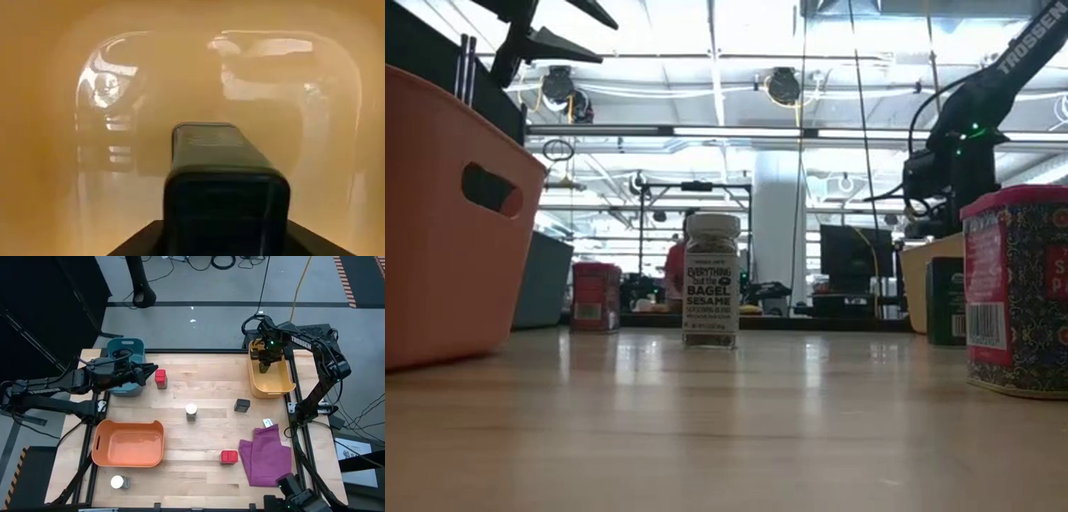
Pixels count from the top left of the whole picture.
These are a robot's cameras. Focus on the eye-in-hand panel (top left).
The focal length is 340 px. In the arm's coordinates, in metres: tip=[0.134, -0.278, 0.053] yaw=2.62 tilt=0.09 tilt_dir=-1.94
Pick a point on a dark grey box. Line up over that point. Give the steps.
Dark grey box: pixel (222, 235)
Where the gripper would land: (222, 231)
Offset right in the picture ≈ -0.002 m
Offset up in the picture ≈ 0.010 m
Picture right, in the arm's axes = (cos(yaw), sin(yaw)) = (cos(2.62), sin(2.62)) = (-0.867, 0.498)
Picture up, in the arm's axes = (-sin(yaw), cos(yaw)) = (-0.498, -0.867)
Move = offset right × picture right + offset up × picture up = -0.002 × (-0.867, 0.498) + 0.010 × (-0.498, -0.867) = (-0.003, -0.010) m
Goal = tip + move = (0.134, -0.278) + (-0.003, -0.010) = (0.131, -0.288) m
Distance to move = √((-0.003)² + (-0.010)²) = 0.010 m
Lined up before moving (within 0.02 m)? 0.010 < 0.02, so yes
